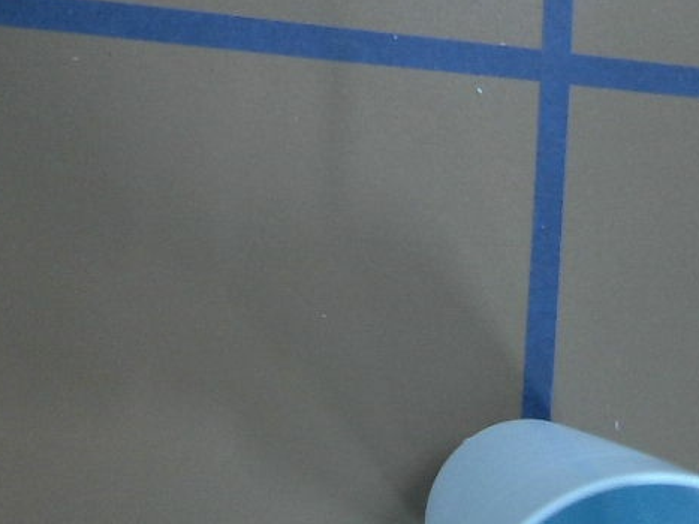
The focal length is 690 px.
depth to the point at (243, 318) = 205 millimetres
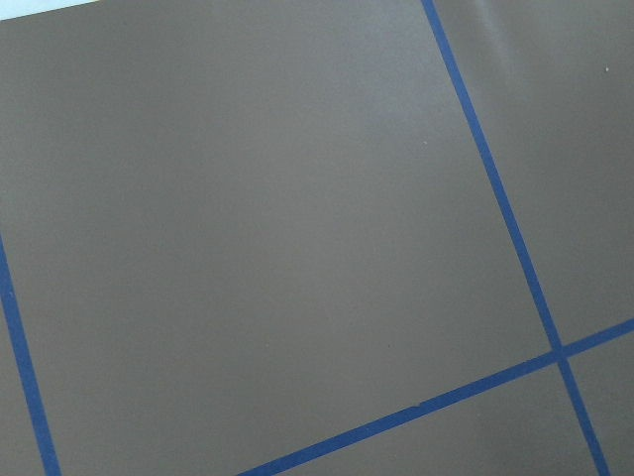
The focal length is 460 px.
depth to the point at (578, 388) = 393 millimetres
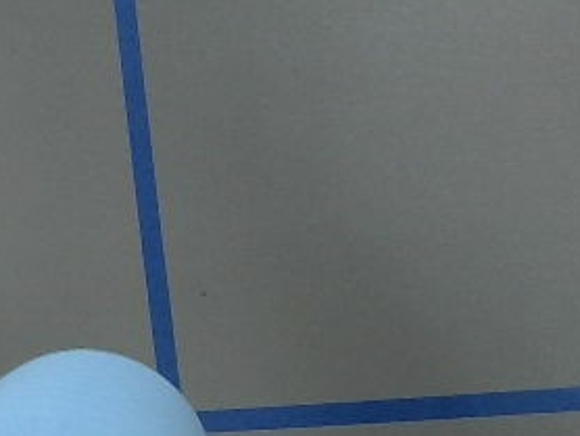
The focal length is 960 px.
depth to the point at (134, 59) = 426 millimetres
